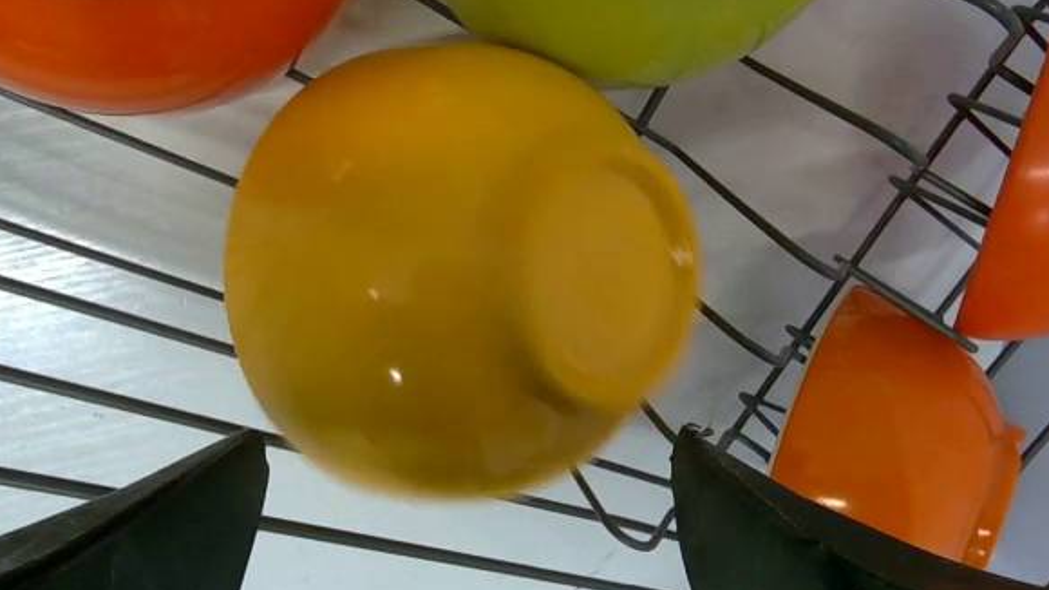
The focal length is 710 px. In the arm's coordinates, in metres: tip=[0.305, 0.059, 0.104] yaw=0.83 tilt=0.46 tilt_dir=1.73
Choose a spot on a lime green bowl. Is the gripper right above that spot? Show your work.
Lime green bowl: at (646, 9)
Going straight down, the gripper lands at: (464, 452)
Error right in the picture ≈ 0.045 m
Error up in the picture ≈ 0.082 m
Picture right, in the arm's axes = (cos(yaw), sin(yaw)) = (cos(0.83), sin(0.83)) = (0.675, 0.738)
Picture up, in the arm's axes = (-sin(yaw), cos(yaw)) = (-0.738, 0.675)
Move = error right · picture right + error up · picture up = 0.045 · (0.675, 0.738) + 0.082 · (-0.738, 0.675) = (-0.030, 0.089) m
Target = tip + move = (0.305, 0.059) + (-0.030, 0.089) = (0.275, 0.148) m
Length of the move = √((-0.030)² + 0.089²) = 0.094 m
Lined up (within 0.02 m)? 0.094 ≥ 0.02, so no
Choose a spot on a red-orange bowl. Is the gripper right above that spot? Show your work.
Red-orange bowl: at (91, 22)
Going straight down, the gripper lands at: (464, 452)
Error right in the picture ≈ -0.054 m
Error up in the picture ≈ 0.082 m
Picture right, in the arm's axes = (cos(yaw), sin(yaw)) = (cos(0.83), sin(0.83)) = (0.675, 0.738)
Picture up, in the arm's axes = (-sin(yaw), cos(yaw)) = (-0.738, 0.675)
Move = error right · picture right + error up · picture up = -0.054 · (0.675, 0.738) + 0.082 · (-0.738, 0.675) = (-0.097, 0.015) m
Target = tip + move = (0.305, 0.059) + (-0.097, 0.015) = (0.208, 0.074) m
Length of the move = √((-0.097)² + 0.015²) = 0.098 m
Lined up (within 0.02 m)? 0.098 ≥ 0.02, so no
